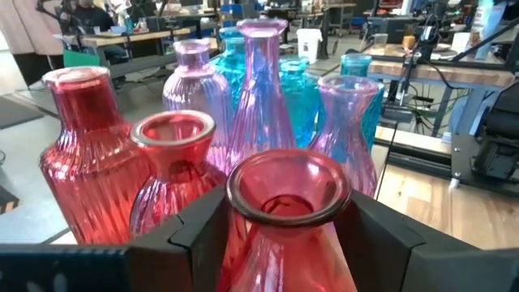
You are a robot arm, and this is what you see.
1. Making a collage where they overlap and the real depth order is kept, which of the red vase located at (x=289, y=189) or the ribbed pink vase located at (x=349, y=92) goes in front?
the red vase
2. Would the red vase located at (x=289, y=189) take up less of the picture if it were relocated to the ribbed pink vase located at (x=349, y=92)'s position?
yes
